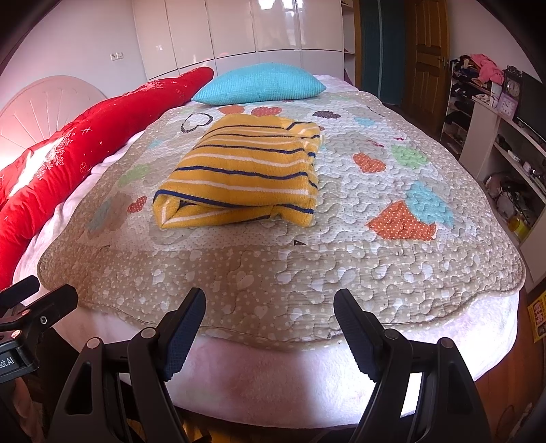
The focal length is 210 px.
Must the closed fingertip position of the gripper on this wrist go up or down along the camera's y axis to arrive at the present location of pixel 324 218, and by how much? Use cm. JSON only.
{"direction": "up", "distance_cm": 5.5}

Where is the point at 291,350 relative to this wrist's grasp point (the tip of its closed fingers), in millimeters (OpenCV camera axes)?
(17, 58, 23)

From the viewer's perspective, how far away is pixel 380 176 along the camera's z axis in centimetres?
28.4

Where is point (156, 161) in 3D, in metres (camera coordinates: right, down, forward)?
(-0.263, -0.172, 0.415)

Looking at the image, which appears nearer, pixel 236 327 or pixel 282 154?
pixel 236 327

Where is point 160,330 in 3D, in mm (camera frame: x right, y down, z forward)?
(-45, 40, 73)

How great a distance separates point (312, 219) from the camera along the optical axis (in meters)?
0.237

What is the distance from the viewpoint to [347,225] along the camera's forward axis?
8.81 inches

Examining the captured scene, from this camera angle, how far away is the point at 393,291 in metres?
0.167

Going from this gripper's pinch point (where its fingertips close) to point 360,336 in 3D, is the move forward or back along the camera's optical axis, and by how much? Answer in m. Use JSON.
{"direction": "back", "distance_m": 0.055}

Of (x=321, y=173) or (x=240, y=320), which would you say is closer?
(x=240, y=320)

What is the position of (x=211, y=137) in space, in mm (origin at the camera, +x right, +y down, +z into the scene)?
(-87, -147, 282)

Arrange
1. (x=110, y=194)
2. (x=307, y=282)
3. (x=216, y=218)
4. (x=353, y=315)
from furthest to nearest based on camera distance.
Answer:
1. (x=110, y=194)
2. (x=216, y=218)
3. (x=307, y=282)
4. (x=353, y=315)

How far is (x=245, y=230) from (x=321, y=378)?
17.1cm

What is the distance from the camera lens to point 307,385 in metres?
0.134

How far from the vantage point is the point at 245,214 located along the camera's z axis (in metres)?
0.231

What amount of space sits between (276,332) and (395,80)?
140.67 inches

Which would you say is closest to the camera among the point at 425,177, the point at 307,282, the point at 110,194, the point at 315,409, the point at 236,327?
the point at 315,409

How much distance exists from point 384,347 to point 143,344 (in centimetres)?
9.3

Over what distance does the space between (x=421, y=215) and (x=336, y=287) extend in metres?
0.163

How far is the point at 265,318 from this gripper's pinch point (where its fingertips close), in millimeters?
55

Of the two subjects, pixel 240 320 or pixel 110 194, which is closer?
pixel 240 320

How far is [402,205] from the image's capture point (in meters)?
0.236

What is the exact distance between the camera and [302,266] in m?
0.199

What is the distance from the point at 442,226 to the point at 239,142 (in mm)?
296

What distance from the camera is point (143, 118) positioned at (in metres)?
0.613

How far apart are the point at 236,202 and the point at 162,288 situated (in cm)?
12.1
